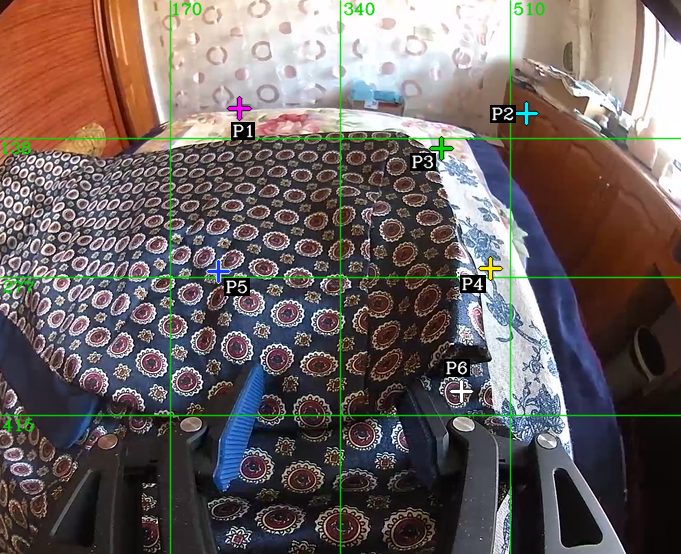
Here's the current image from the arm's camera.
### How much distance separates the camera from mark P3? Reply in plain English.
From where the picture was taken, mark P3 is about 95 cm away.

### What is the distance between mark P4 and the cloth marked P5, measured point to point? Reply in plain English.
The 3D distance between mark P4 and the cloth marked P5 comes to 16 cm.

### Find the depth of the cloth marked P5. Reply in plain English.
The camera depth at the cloth marked P5 is 15 cm.

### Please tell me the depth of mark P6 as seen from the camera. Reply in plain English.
In camera coordinates, mark P6 has a depth of 11 cm.

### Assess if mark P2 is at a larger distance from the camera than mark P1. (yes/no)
No.

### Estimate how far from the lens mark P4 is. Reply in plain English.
From where the picture was taken, mark P4 is about 17 cm away.

